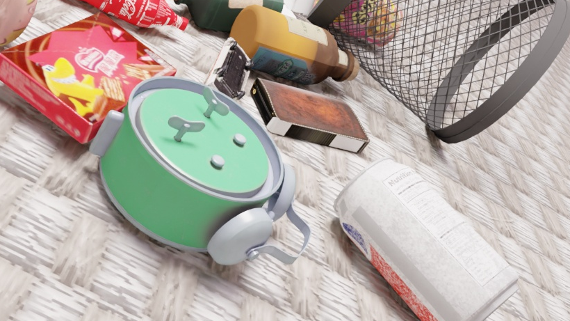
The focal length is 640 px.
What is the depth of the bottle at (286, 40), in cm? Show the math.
Endpoints: (230, 29), (358, 71)
Real size: about 15.1 cm
Apparent size = sqrt((358 - 230)^2 + (71 - 29)^2) = 135 px
Depth = focal length * real size / apparent size = 640 * 15.1 / 135 = 71.6 cm
